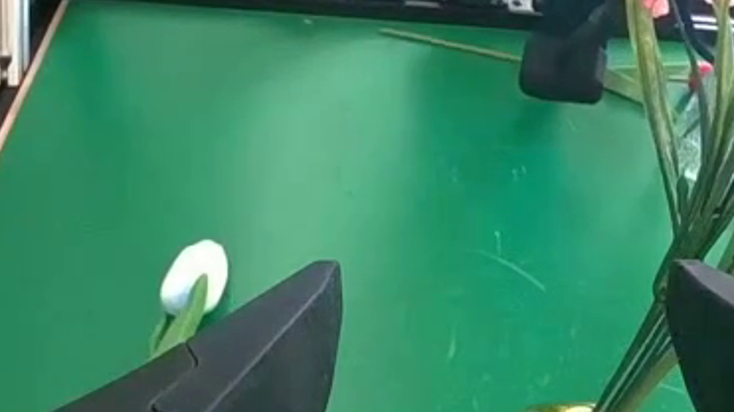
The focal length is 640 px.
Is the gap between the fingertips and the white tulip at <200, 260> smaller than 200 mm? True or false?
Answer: False.
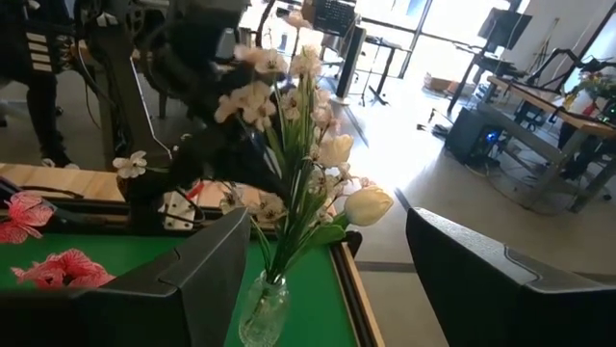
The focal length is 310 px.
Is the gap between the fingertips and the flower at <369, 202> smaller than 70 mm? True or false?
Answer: False.
